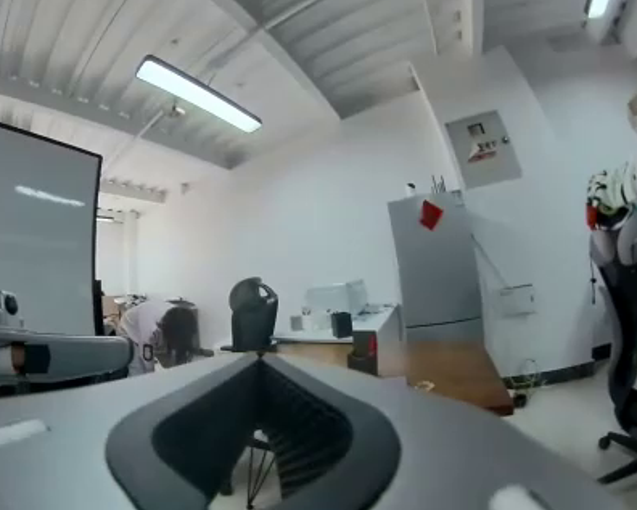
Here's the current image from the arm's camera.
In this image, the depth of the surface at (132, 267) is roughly 3.83m.
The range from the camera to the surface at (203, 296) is 3.20m.
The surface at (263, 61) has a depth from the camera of 1.68m.
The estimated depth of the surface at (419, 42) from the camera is 1.77m.
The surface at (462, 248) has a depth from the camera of 1.56m.
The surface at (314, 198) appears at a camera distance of 2.59m.
